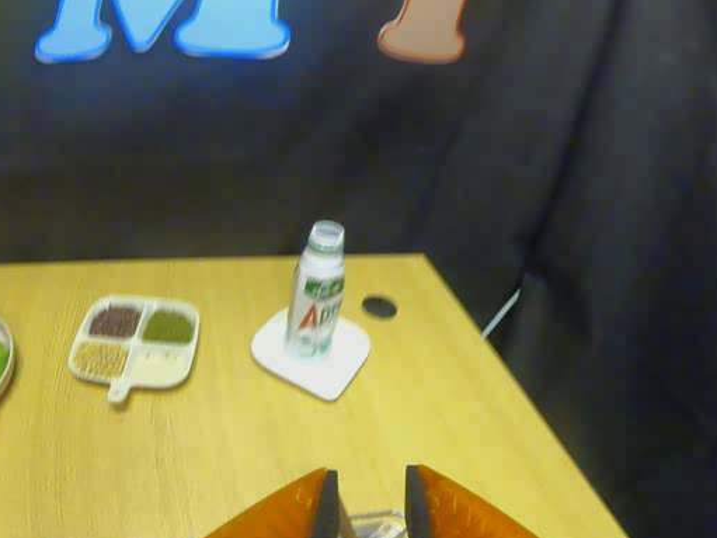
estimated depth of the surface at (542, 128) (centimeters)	71.6
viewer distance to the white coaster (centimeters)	57.1
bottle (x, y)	(316, 288)
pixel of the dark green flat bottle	not in the image
